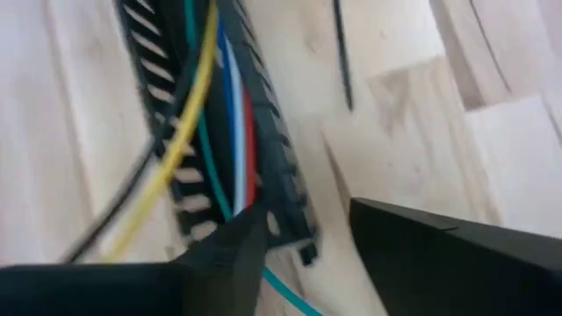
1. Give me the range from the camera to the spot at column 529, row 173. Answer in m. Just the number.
0.134
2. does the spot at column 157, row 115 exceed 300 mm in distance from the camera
No.
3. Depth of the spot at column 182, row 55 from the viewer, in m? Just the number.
0.168
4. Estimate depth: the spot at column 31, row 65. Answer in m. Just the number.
0.192
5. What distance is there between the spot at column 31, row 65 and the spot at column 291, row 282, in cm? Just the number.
22.2
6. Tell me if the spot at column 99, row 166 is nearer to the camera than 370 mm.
Yes.
